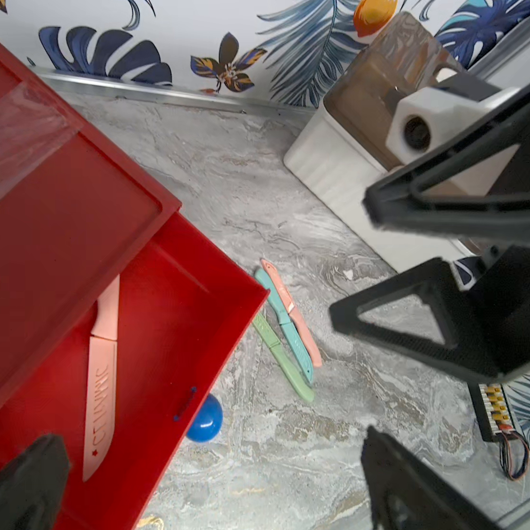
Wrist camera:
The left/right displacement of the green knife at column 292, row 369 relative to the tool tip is 4.2 inches right.
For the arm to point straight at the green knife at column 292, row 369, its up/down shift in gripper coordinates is 9.2 inches down.
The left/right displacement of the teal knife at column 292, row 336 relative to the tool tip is 4.4 inches right.
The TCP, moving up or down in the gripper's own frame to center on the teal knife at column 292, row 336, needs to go 8.1 inches down.
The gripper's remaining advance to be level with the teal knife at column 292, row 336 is 12.8 inches.
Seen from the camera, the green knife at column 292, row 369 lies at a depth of 18.0 inches.
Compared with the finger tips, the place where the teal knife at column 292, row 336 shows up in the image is higher.
